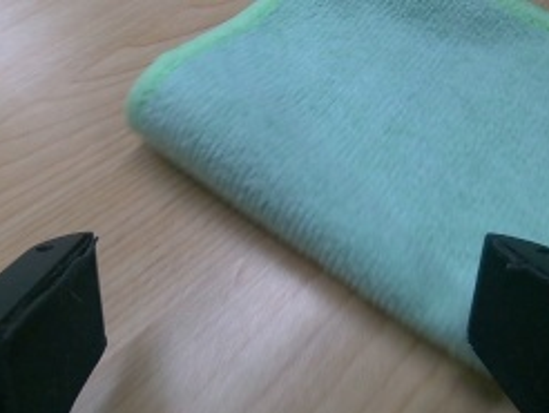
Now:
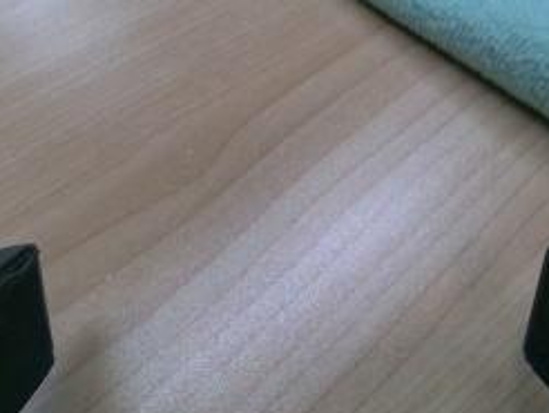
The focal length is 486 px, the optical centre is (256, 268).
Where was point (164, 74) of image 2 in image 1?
out of view
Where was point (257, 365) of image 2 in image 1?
out of view
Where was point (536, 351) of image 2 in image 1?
on the gripper
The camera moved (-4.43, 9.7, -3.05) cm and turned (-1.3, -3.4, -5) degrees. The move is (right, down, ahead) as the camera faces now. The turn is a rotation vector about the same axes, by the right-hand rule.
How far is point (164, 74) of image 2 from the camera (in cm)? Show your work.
Same point in image 1: out of view, so can't triangulate
Depth by eye ~ 14.0 cm
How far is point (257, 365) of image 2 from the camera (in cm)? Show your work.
Same point in image 1: out of view, so can't triangulate
Depth by eye ~ 10.4 cm
